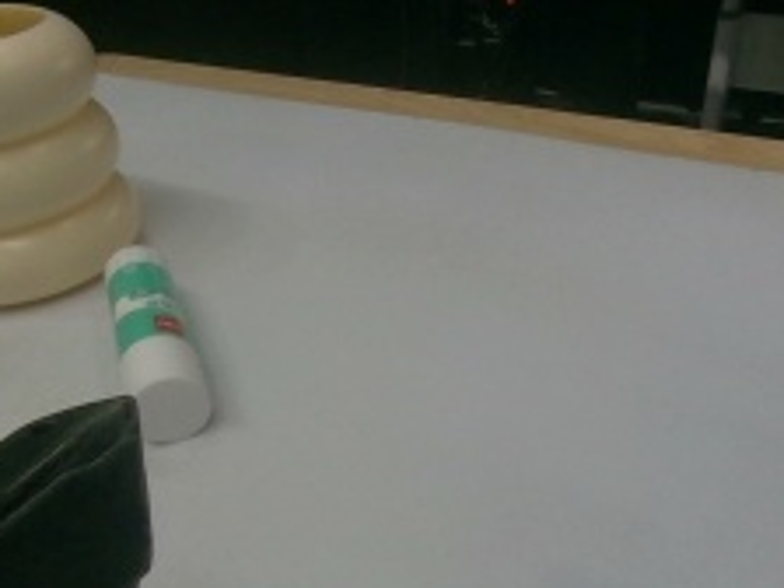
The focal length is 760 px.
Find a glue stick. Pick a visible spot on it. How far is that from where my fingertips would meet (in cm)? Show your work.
Where the fingertips would meet: pixel (501, 427), depth ≈ 11.2 cm
Glue stick: pixel (159, 369), depth ≈ 23.7 cm
Ahead = object depth - fingertip depth = 23.7 - 11.2 = 12.5 cm
Right of the fingertips ≈ -9.7 cm
Down from the fingertips ≈ -1.1 cm
Straight-line distance = sqrt(ahead^2 + right^2 + down^2) = sqrt(12.5^2 + (-9.7)^2 + (-1.1)^2) = 15.9 cm
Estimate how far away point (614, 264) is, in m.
0.32
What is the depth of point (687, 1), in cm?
163.7
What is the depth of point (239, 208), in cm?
37.8
